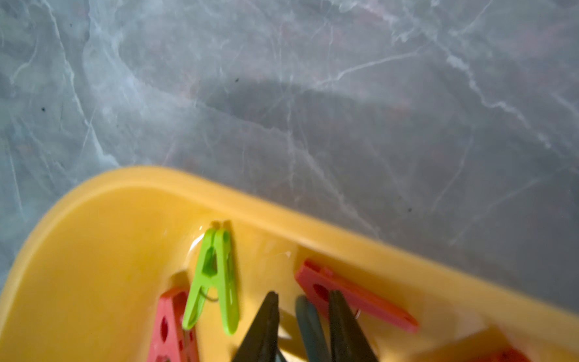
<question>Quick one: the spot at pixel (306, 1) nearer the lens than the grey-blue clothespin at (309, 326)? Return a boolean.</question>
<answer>false</answer>
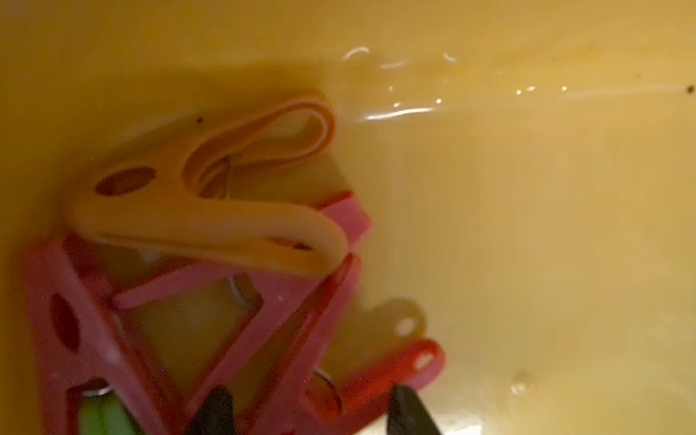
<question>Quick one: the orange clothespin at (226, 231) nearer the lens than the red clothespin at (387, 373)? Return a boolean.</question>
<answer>true</answer>
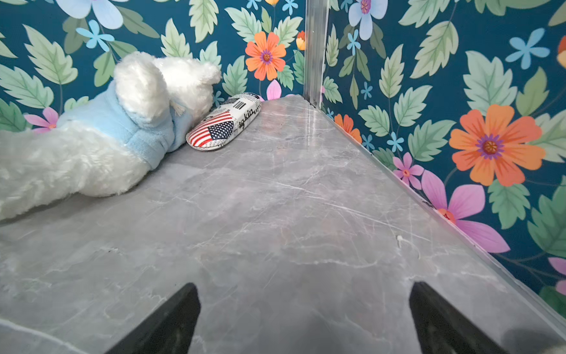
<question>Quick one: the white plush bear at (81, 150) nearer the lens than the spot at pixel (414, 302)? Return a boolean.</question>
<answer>false</answer>
